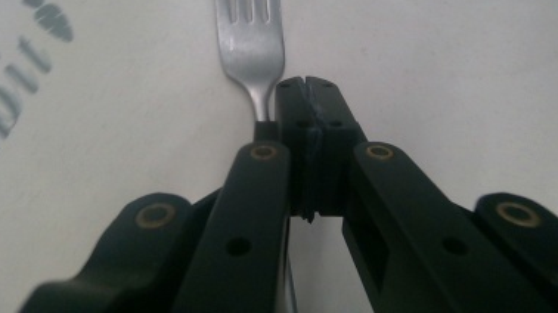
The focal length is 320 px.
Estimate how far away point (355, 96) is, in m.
0.12
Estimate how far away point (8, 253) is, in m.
0.10
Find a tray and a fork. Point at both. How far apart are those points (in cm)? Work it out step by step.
Tray: at (448, 53), depth ~ 12.9 cm
Fork: at (251, 37), depth ~ 11.5 cm
Gap in the image plane ~ 7.8 cm
Depth gap = 12.9 - 11.5 = 1.4 cm
Total distance = sqrt(gap in the image plane**2 + depth gap**2) = sqrt(7.8**2 + 1.4**2) = 7.9 cm
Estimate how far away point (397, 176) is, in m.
0.07
